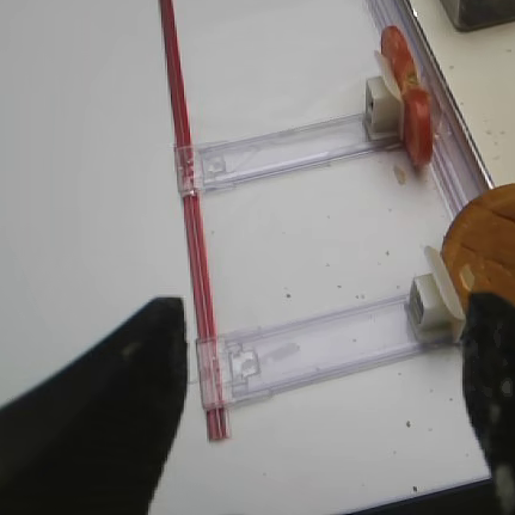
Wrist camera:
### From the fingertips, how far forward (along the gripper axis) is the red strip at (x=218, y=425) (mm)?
144 mm

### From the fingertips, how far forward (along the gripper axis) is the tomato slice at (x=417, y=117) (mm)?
230 mm

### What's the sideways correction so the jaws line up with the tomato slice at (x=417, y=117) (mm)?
right: 57 mm

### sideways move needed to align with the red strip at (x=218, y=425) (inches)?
left: 2.1 in

